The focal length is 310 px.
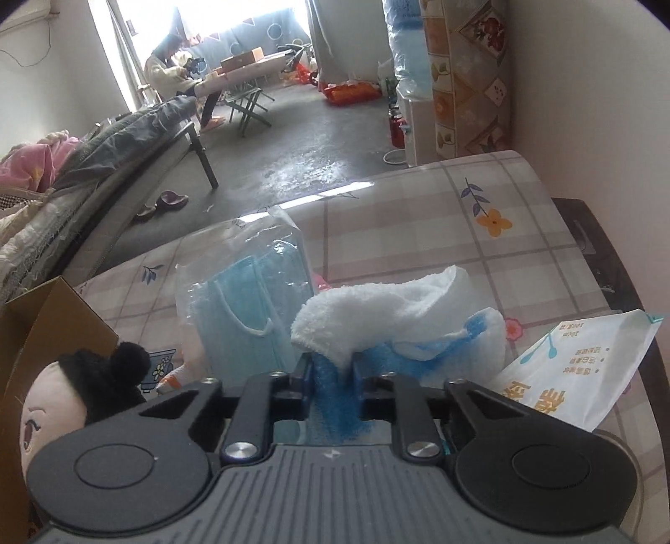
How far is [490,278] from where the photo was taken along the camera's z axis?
0.777 ft

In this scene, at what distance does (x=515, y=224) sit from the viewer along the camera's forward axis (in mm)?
261

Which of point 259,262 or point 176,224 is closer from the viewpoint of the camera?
point 259,262

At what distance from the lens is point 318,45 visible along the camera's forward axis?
1.865 metres

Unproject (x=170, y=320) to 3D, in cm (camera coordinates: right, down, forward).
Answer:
(-17.0, 3.6, 29.2)

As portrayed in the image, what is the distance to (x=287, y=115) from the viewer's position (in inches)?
80.97

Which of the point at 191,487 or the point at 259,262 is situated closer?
the point at 191,487

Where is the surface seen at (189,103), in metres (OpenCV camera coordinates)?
(-0.606, -0.763, 1.045)

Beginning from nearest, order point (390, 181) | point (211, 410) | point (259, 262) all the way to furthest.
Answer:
point (211, 410) → point (259, 262) → point (390, 181)

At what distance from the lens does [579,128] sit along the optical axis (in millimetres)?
366

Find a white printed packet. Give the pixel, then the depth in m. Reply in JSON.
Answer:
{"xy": [573, 368], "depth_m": 0.116}

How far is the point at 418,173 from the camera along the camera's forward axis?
1.101ft

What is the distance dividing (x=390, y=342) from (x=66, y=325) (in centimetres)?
31.6

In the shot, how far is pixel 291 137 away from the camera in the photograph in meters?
1.706

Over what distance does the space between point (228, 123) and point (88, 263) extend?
2063 millimetres

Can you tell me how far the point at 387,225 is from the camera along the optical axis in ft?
0.979

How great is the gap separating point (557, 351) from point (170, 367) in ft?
0.966

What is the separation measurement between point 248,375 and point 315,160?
139.1 cm
